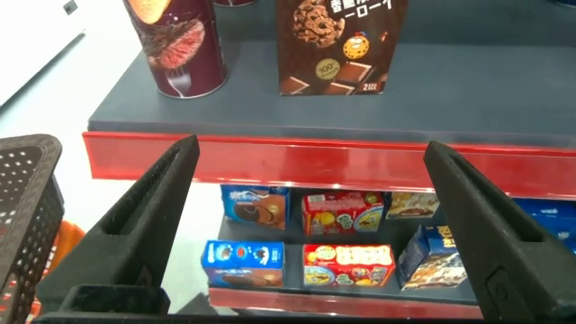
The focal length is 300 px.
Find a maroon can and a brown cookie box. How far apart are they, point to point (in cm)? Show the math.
Maroon can: pixel (180, 45), depth ≈ 21.4 cm
Brown cookie box: pixel (335, 45), depth ≈ 21.1 cm
Gap across the image ≈ 11.3 cm
Depth gap = 21.4 − 21.1 = 0.3 cm
Straight-line distance = √(gap across the image² + depth gap²) = √(11.3² + 0.3²) = 11.3 cm
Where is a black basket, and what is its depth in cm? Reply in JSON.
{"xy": [26, 216], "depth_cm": 25.4}
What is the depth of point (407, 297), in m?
0.494
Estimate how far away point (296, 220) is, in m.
0.589
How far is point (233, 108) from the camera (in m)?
0.237
